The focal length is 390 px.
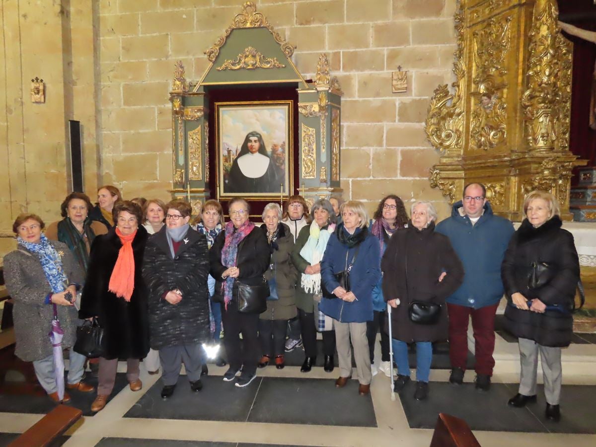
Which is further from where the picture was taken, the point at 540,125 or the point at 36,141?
the point at 36,141

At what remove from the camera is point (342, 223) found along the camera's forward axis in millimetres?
3201

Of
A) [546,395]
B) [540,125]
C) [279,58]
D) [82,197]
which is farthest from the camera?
[279,58]

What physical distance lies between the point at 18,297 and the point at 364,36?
5700 mm

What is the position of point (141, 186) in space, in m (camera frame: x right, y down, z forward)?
(-2.73, -0.64, 6.89)

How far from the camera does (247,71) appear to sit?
19.8ft

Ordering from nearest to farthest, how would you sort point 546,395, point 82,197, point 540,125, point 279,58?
point 546,395 → point 82,197 → point 540,125 → point 279,58

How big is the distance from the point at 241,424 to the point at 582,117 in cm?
599

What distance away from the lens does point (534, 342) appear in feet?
9.33

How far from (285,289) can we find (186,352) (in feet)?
3.17

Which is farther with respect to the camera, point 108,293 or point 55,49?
point 55,49

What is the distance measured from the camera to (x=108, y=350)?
2967mm

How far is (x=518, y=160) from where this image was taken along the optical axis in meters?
4.96

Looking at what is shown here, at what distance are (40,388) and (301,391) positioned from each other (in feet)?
7.15

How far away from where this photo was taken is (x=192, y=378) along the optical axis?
319 centimetres

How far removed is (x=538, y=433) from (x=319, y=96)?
4721mm

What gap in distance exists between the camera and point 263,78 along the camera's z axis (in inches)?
236

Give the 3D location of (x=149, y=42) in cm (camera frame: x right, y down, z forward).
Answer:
(-252, -307, 671)

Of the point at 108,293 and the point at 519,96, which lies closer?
the point at 108,293

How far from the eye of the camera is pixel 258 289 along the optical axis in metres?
3.18

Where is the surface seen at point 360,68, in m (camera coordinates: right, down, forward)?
(0.99, -2.45, 6.25)

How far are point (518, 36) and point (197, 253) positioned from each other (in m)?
4.77

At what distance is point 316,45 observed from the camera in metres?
6.34
